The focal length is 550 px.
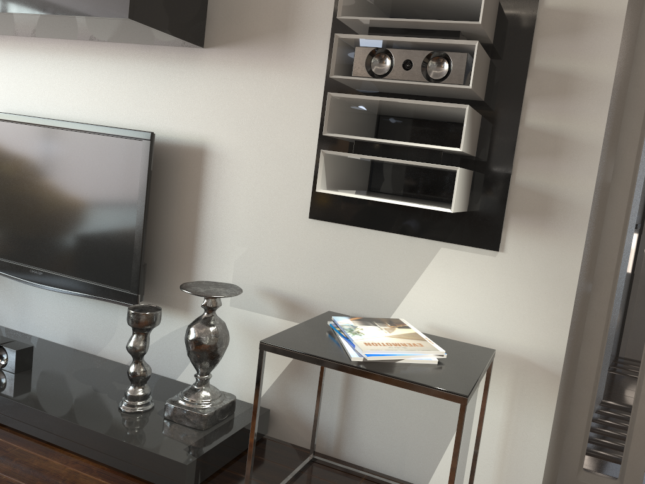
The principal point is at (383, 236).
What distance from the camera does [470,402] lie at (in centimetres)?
188

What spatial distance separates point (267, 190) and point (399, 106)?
635mm

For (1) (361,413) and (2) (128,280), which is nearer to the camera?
(1) (361,413)

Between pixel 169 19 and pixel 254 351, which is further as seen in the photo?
pixel 254 351

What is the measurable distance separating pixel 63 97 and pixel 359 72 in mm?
1491

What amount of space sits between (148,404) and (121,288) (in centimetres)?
48

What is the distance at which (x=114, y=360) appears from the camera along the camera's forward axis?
2414 mm

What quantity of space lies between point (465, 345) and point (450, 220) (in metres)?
0.41

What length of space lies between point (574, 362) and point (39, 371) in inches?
81.1

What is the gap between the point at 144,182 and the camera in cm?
212

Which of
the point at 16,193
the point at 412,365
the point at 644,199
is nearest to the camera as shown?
the point at 412,365

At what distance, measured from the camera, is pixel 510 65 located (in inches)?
69.2

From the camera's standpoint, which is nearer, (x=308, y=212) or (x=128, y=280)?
(x=308, y=212)

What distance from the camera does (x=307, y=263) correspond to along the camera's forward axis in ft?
6.77

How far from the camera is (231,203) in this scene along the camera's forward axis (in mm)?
2159

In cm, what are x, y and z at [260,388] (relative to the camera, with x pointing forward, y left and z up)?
(158, 35, -43)

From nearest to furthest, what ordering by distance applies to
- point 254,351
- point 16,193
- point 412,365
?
1. point 412,365
2. point 254,351
3. point 16,193

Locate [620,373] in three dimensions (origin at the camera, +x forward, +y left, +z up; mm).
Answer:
(1996, -852, -493)

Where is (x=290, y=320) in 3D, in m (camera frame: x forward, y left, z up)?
(2.10, 0.35, -0.32)

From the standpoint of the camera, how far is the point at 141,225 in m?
2.14

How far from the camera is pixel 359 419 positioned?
2031 millimetres

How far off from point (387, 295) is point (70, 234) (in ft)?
4.42

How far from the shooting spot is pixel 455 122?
206 cm
